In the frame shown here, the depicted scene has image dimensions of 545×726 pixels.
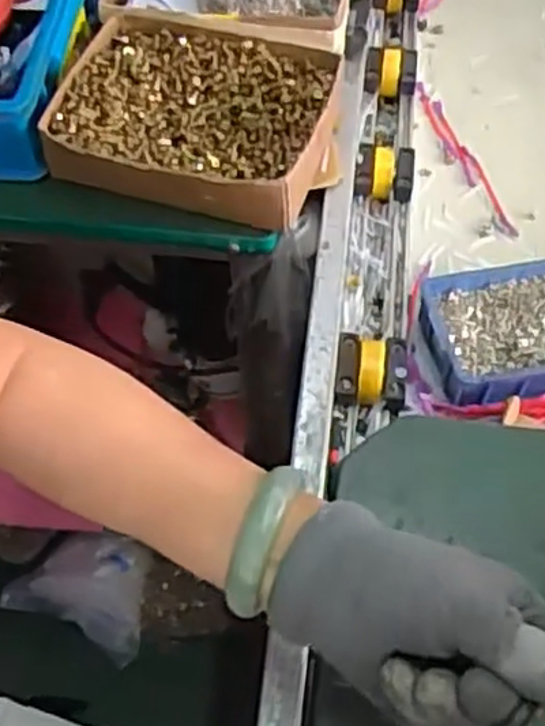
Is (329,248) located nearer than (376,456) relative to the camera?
No

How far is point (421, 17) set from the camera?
3.065 feet

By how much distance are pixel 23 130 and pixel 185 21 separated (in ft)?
0.594

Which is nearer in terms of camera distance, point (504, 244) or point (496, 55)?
point (504, 244)

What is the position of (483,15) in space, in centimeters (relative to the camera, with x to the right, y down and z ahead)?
(24.5, -40.3, 93.1)

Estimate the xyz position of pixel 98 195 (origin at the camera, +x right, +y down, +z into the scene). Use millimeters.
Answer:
(-141, -137, 677)

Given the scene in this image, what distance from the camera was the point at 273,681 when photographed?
1.574ft

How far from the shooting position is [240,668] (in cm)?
120.9

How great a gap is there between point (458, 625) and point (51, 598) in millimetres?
992

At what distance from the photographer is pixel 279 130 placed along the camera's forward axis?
2.191 feet

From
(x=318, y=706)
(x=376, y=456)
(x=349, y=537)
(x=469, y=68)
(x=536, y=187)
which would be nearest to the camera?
(x=349, y=537)

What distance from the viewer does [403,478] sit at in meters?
0.539

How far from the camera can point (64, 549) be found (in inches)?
49.46

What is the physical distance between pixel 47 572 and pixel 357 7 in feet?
2.895

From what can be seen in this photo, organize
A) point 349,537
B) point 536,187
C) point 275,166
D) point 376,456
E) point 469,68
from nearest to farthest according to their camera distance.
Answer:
point 349,537
point 376,456
point 275,166
point 536,187
point 469,68

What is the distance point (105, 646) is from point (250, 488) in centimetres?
91.1

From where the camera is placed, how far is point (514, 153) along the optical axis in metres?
0.812

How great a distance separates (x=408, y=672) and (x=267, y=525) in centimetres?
8.5

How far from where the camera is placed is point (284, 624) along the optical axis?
0.398 meters

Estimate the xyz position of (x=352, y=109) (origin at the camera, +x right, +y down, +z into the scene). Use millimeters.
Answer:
(72, -229, 739)

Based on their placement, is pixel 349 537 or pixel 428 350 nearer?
pixel 349 537

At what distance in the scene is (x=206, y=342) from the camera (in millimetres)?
956

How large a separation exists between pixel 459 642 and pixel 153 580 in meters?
0.919
